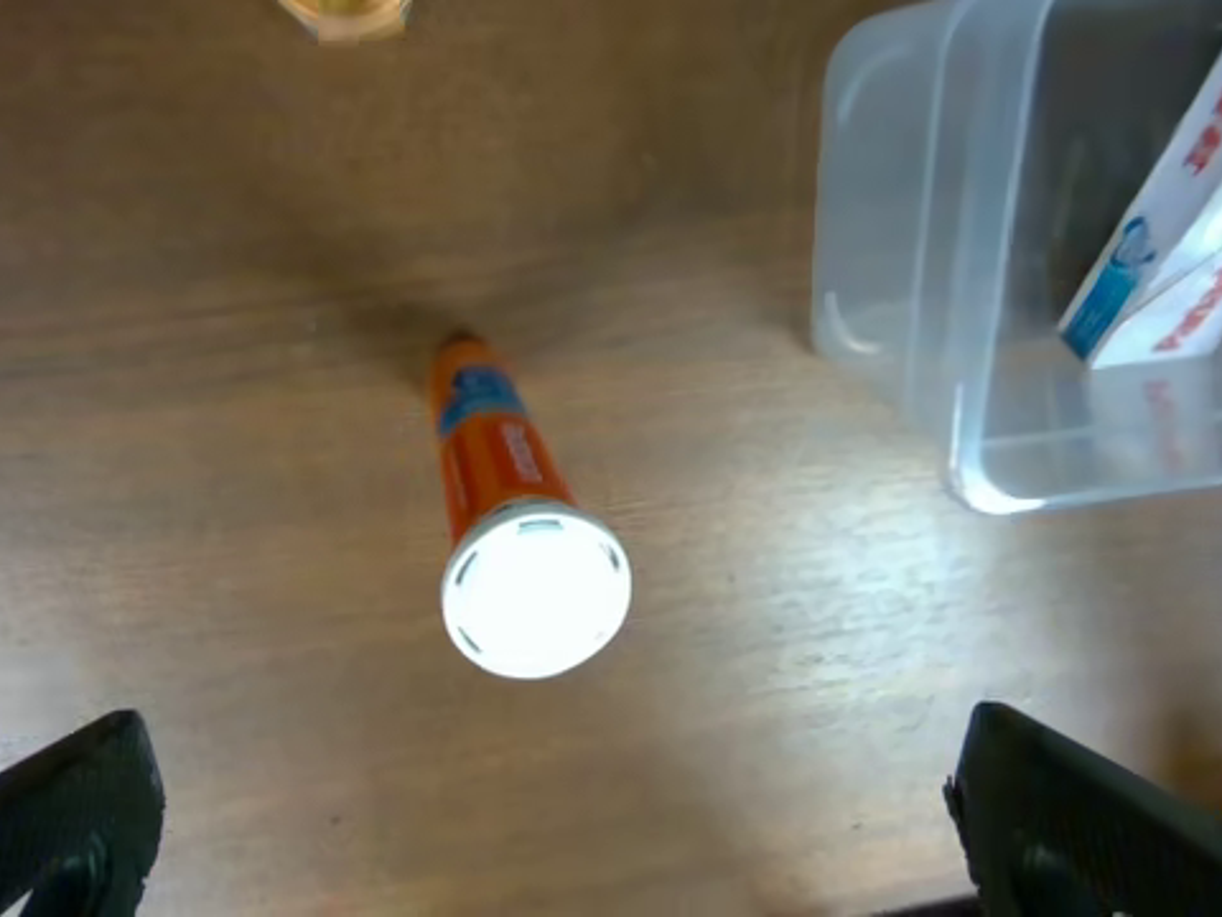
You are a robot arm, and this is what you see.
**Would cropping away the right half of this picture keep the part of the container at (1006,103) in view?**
no

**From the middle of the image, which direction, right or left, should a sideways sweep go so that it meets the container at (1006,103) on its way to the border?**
right

